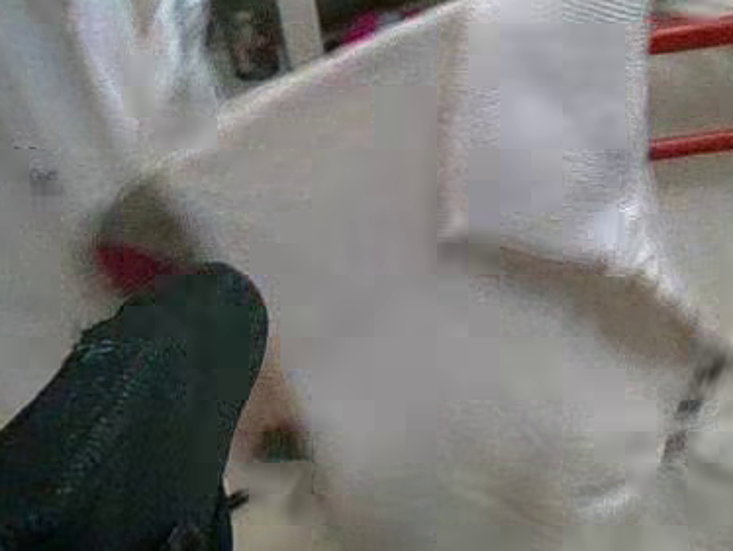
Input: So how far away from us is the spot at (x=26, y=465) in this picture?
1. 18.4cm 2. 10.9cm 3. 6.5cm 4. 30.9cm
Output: 3.
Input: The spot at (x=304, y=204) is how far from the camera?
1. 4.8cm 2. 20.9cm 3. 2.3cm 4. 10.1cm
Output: 2.
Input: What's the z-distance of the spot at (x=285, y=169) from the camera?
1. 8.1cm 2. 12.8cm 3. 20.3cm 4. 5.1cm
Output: 3.
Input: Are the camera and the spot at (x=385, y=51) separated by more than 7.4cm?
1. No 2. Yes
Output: 2.
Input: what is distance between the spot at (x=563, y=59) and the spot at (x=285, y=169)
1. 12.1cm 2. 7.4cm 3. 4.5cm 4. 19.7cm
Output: 2.
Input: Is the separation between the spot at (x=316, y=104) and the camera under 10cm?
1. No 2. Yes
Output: 1.
